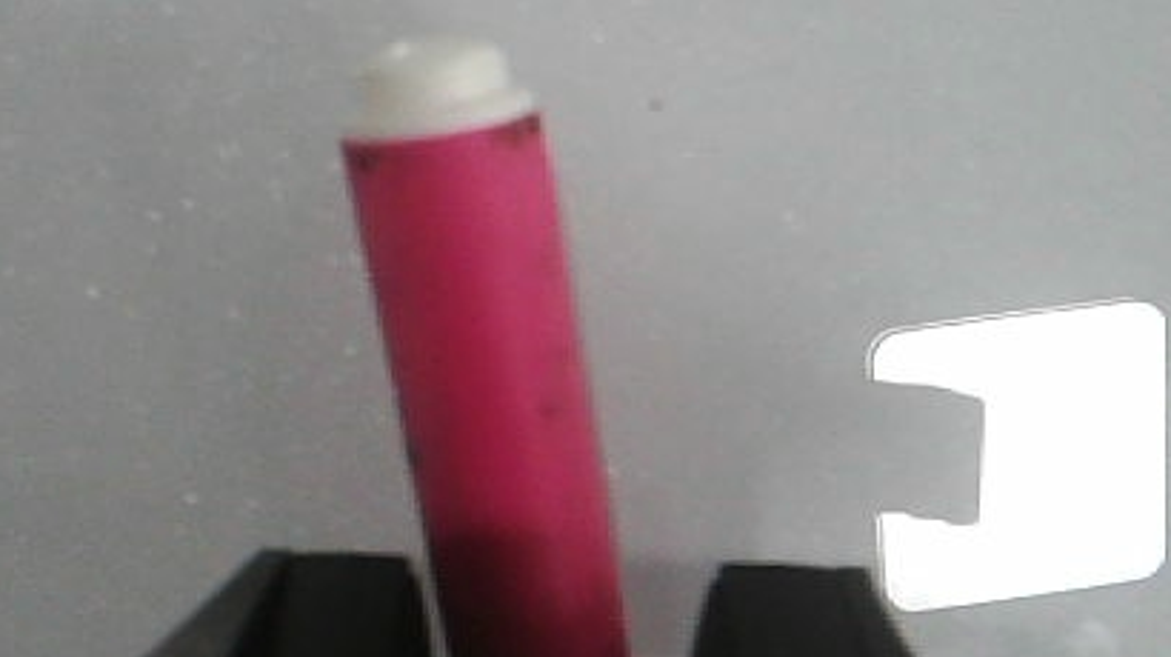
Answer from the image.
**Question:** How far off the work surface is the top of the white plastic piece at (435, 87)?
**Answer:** Measured up from the work surface, the highest point of the white plastic piece at (435, 87) is at 3.7 centimeters.

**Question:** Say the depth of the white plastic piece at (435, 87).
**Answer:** By my estimate, the white plastic piece at (435, 87) is 9.5 centimeters from the camera.

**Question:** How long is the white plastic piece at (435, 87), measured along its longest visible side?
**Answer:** The overall length of the white plastic piece at (435, 87) works out to 1.0 centimeters.

